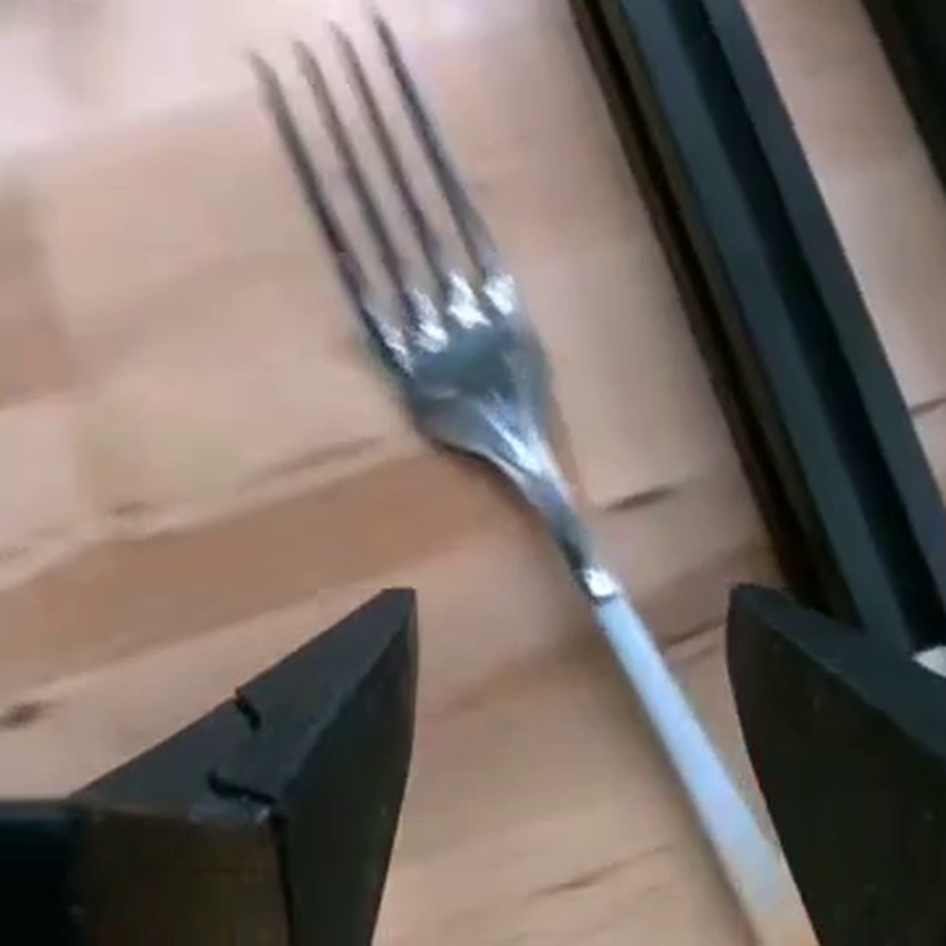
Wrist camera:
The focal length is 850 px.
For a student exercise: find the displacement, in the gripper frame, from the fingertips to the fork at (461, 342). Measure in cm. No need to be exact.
left 2 / up 3 / forward 4
